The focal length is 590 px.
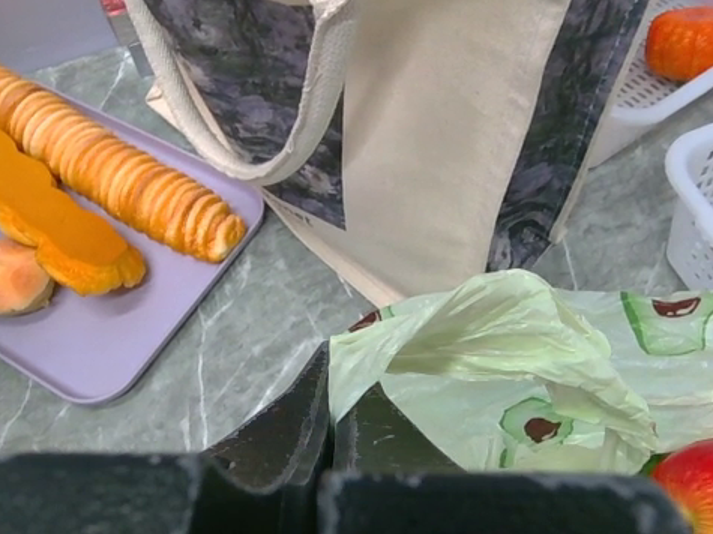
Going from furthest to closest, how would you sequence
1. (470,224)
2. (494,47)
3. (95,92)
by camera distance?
1. (95,92)
2. (470,224)
3. (494,47)

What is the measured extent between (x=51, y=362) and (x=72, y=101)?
25.6 cm

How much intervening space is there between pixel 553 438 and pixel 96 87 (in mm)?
534

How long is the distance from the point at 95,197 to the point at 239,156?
0.582 feet

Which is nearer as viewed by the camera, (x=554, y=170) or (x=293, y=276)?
(x=554, y=170)

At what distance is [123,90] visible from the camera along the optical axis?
58.0cm

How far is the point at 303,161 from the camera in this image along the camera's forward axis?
11.36 inches

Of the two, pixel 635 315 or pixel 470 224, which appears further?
pixel 470 224

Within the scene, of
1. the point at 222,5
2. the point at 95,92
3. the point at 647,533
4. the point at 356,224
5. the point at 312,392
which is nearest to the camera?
the point at 647,533

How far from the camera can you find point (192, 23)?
293 millimetres

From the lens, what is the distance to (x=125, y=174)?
0.48 meters

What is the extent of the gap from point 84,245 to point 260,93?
0.636ft

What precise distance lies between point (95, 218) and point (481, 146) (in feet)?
1.04

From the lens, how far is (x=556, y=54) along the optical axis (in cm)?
31.9

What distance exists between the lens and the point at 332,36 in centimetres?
21.6

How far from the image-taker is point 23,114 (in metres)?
0.51

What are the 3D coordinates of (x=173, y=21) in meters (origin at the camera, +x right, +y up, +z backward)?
(-0.090, 0.121, -0.295)

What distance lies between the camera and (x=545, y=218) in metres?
0.45

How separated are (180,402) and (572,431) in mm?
272

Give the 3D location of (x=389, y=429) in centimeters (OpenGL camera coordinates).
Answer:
(0.5, -2.5, -9.0)

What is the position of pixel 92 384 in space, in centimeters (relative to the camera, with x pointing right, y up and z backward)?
(-18.9, -8.4, -42.0)

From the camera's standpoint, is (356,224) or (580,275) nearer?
(356,224)

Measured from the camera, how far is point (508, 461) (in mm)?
249
